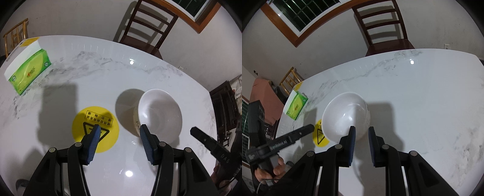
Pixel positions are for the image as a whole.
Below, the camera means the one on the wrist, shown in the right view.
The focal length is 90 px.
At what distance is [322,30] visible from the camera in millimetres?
652

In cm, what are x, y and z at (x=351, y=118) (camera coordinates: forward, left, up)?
(23.1, 2.5, -3.5)

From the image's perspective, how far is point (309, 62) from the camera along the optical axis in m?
1.049

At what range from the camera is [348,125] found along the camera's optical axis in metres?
0.227

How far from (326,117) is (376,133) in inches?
4.85

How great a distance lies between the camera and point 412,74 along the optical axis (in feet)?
0.750

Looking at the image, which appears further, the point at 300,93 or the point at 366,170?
the point at 300,93

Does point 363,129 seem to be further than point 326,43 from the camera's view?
No

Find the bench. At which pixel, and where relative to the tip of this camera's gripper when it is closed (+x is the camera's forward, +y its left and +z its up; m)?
(423, 98), offset (0.057, -0.148, 0.051)

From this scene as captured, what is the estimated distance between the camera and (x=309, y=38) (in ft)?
2.385

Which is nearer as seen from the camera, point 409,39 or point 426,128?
point 426,128

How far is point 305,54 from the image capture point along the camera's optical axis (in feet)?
3.027

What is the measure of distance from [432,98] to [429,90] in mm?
26

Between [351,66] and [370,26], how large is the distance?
0.513 meters

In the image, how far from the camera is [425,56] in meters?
0.236

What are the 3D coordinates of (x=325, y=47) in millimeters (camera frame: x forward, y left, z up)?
(846, 404, 649)

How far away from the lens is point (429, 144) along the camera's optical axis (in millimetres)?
137

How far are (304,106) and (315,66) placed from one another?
95.8 centimetres
